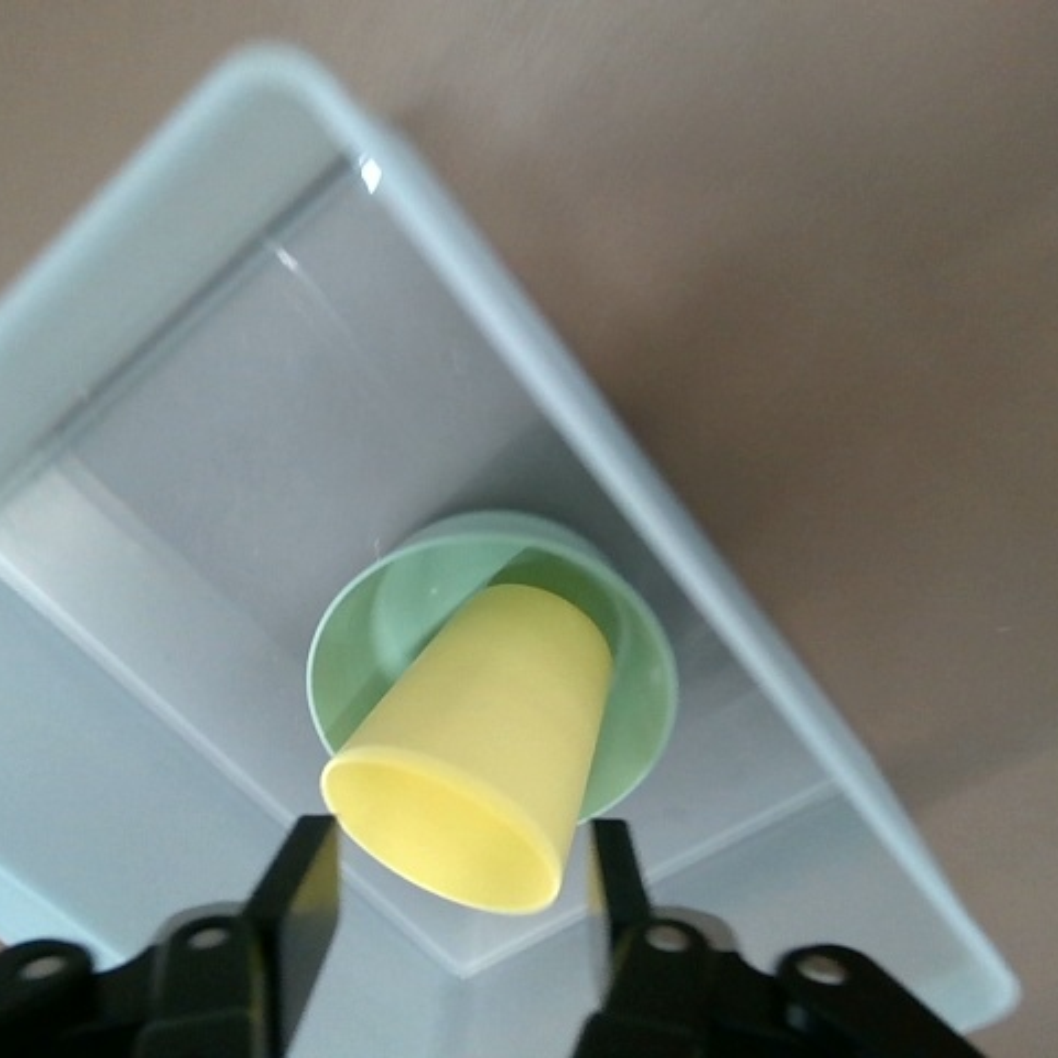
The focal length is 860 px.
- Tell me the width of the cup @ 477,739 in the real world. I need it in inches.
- 2.4 inches
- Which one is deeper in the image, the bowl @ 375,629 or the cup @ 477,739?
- the bowl
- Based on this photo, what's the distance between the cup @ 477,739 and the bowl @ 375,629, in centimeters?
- 10.8 centimeters
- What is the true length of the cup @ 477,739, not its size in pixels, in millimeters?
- 101 millimeters
